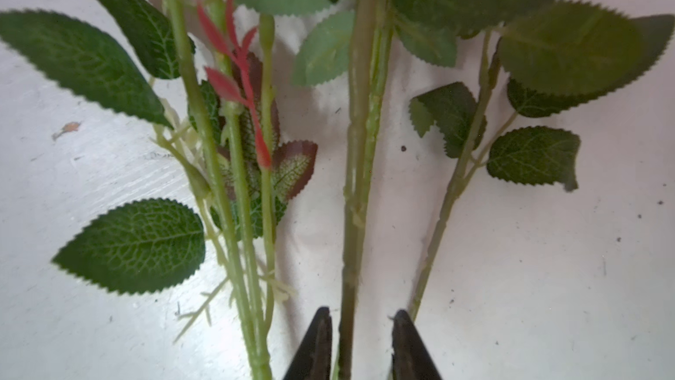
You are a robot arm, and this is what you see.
Is the thick green stem at pixel (489, 72) within a radius of 20 cm around the gripper fingertips?
Answer:
Yes.
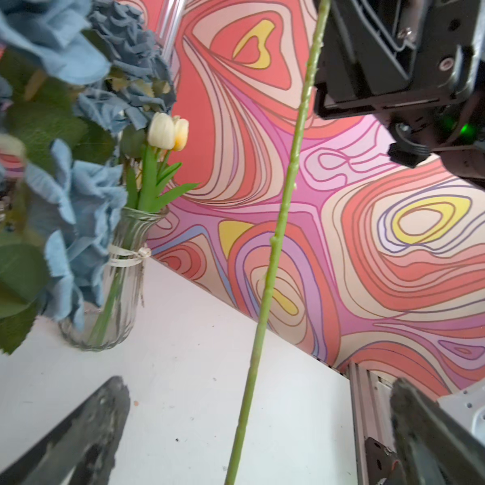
Is the vase at pixel (108, 325) within a radius of 20 cm around the gripper fingertips?
Answer:
No.
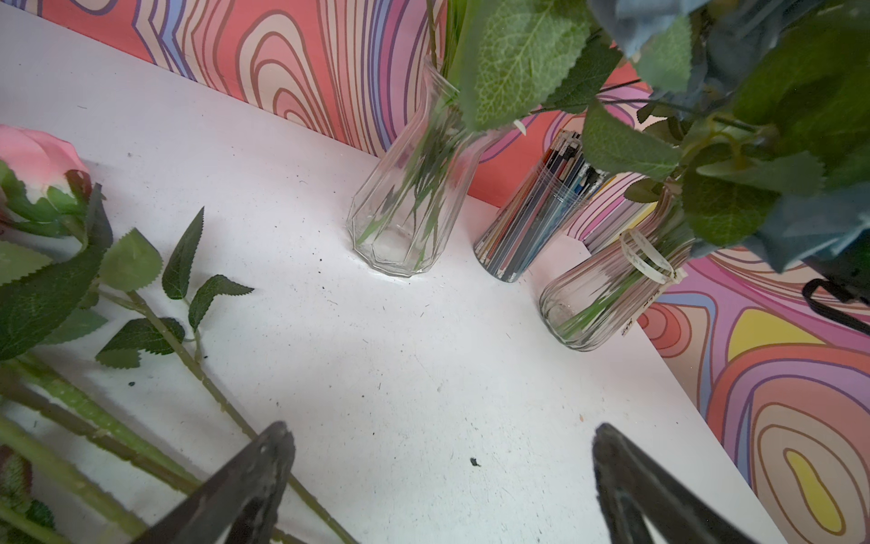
Is the green stem at pixel (86, 490) within a radius of 10 cm around the gripper fingertips?
Answer:
No.
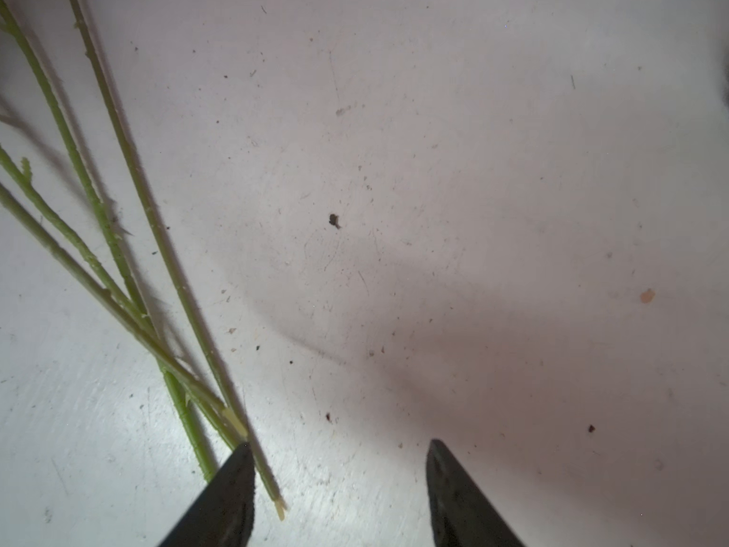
Is the thorny green stem at pixel (176, 392) within a radius of 5 cm around the gripper fingertips?
Answer:
No.
